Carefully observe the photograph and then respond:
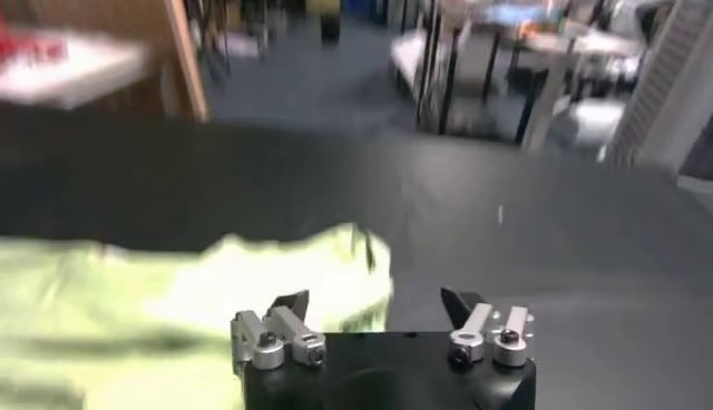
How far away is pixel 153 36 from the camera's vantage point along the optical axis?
4.449 ft

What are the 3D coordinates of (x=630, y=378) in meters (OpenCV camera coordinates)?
(0.215, 0.132, 0.287)

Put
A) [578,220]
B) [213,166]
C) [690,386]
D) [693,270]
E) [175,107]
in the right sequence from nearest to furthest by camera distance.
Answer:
[690,386] → [693,270] → [578,220] → [213,166] → [175,107]

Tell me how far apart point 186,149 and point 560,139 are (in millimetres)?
2388

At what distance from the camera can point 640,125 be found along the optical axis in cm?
107.3

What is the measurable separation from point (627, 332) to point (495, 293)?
0.12 metres

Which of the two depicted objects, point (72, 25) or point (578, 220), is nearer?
point (578, 220)

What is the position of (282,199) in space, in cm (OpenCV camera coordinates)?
(-10.4, -1.6, 50.1)

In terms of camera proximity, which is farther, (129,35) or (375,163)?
(129,35)

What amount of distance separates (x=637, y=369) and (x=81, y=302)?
1.557 ft

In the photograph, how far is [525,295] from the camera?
14.19 inches

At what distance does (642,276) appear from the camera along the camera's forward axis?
15.25 inches

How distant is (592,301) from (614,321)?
26 mm

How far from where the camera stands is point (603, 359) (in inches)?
11.86

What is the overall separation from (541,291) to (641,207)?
0.26 metres

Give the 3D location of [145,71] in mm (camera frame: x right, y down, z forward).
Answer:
(-660, -433, 1124)

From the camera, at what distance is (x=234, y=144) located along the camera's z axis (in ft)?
2.14

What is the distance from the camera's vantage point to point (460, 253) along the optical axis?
41.3 cm

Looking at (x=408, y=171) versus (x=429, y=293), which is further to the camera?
(x=408, y=171)

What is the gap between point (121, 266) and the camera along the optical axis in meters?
0.36

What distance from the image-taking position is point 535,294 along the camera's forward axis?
362 mm

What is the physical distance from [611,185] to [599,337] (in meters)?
0.33

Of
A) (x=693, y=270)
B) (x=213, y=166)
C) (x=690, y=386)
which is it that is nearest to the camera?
(x=690, y=386)
